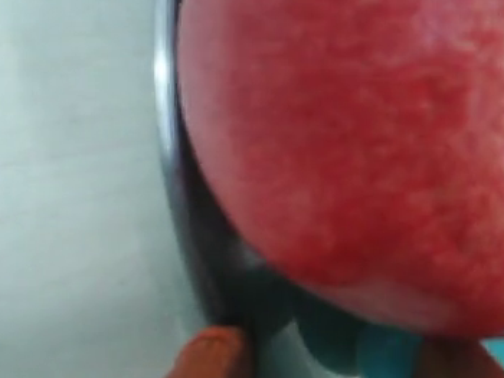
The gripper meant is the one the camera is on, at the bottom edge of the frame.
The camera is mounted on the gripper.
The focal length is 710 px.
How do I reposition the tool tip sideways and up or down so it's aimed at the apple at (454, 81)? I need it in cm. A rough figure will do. 1 centimeter right; 6 centimeters up
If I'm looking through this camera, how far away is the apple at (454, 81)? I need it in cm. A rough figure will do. 7 centimeters
